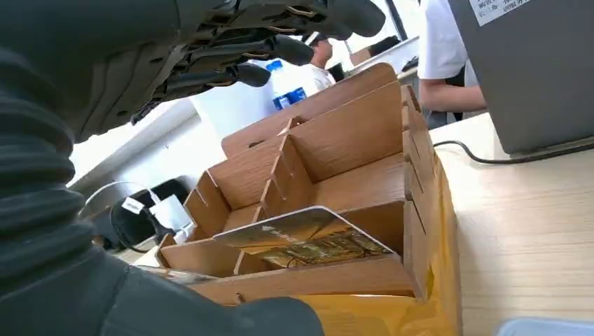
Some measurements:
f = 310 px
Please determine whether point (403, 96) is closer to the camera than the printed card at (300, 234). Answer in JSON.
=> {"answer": false}
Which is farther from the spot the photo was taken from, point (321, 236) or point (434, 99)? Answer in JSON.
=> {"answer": "point (434, 99)"}
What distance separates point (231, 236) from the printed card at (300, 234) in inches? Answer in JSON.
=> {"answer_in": 1.1}
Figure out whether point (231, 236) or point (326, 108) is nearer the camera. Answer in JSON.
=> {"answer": "point (231, 236)"}
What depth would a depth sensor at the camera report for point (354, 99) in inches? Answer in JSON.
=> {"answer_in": 9.8}
